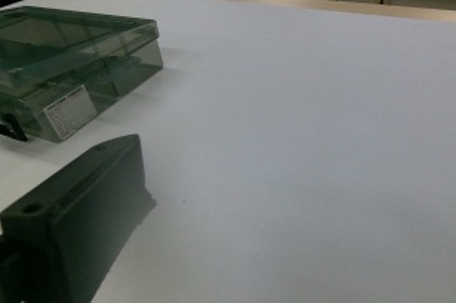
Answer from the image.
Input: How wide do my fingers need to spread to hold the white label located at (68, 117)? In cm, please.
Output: approx. 3.3 cm
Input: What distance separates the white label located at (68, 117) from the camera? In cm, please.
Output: approx. 24.0 cm
